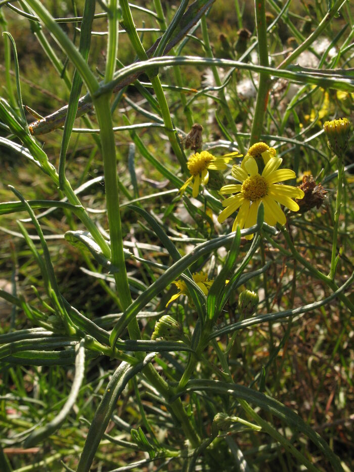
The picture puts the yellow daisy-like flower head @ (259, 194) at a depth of 196 mm.
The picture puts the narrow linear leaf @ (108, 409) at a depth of 164 mm.
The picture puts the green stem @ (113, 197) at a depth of 160 mm.
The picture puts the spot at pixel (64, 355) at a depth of 168 mm.
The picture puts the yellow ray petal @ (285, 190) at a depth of 194 mm.
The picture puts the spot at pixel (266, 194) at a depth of 195 mm.
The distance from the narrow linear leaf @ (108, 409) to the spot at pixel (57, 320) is 26 mm.
